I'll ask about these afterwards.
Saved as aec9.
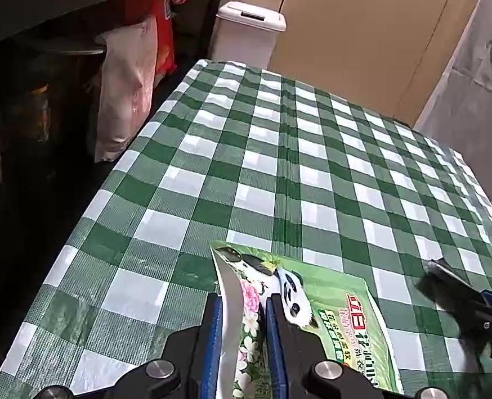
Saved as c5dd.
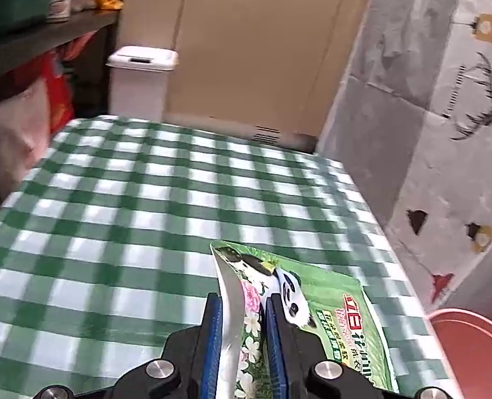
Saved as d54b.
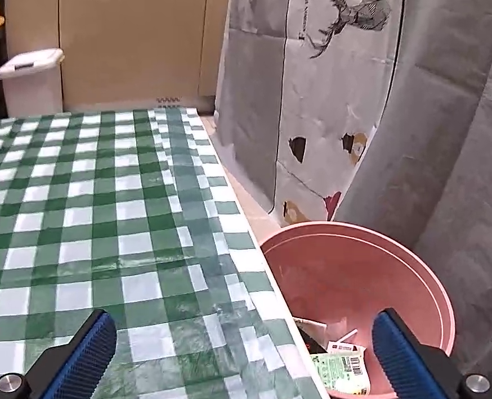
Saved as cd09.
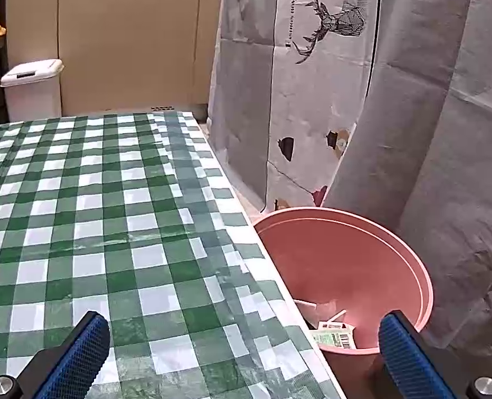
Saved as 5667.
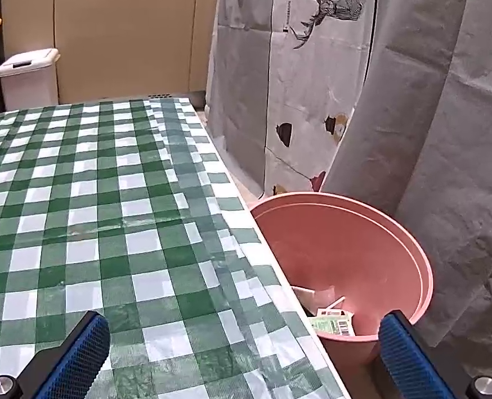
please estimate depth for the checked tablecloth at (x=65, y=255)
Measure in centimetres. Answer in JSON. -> {"estimate_cm": 29.5}
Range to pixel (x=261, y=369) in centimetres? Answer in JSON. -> {"estimate_cm": 22.5}
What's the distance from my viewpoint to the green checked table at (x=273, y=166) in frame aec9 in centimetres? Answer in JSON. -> {"estimate_cm": 32.9}
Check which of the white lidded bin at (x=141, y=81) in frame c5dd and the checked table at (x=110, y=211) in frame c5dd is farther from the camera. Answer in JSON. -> {"estimate": "white lidded bin"}
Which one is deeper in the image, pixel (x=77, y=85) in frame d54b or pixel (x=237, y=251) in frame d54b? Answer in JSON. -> {"estimate": "pixel (x=77, y=85) in frame d54b"}
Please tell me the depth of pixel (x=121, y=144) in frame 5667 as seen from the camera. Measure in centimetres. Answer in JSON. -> {"estimate_cm": 49.4}
